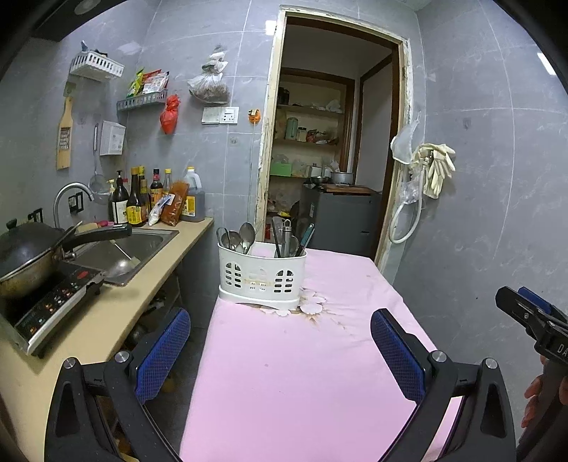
Is the steel sink nearer to the camera than point 100,288, or the other way round? Write can't see it for anything that's not in the picture. -> It looks like point 100,288 is nearer.
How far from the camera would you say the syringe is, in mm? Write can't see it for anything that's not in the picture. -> can't see it
Say whether point 309,356 is located less than 200 mm from the camera that shot this. -> nope
The white perforated plastic caddy near 262,272 or point 270,121, farther from camera? Write can't see it for anything that's not in the picture. -> Point 270,121 sits farther back.
How far back from the lens is point 405,216, in mm? -> Around 1033 mm.
